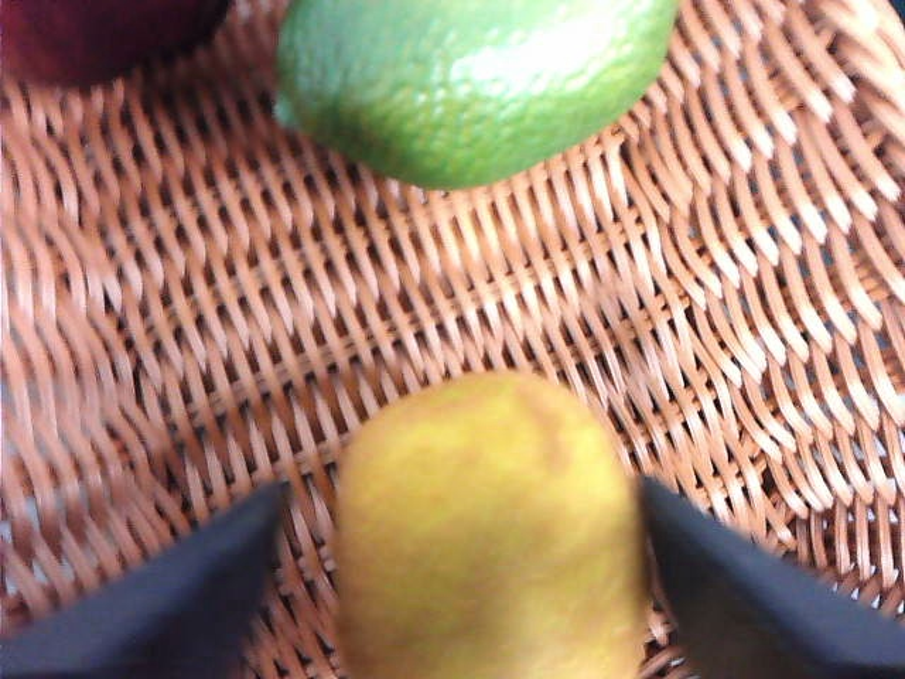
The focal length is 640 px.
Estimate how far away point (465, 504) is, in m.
0.10
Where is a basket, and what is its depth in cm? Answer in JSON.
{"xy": [224, 293], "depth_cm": 14.9}
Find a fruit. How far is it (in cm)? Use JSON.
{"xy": [491, 555], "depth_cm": 9.7}
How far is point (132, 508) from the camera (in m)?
0.13
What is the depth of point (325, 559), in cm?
14.5
